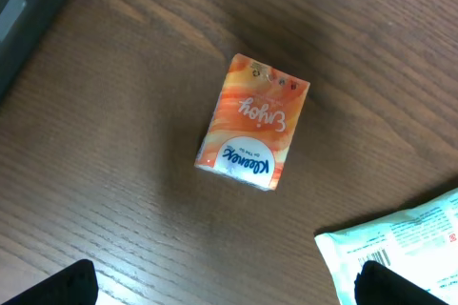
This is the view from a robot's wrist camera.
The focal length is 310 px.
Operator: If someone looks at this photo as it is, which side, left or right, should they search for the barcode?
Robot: right
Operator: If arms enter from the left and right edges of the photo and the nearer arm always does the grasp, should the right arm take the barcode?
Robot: yes
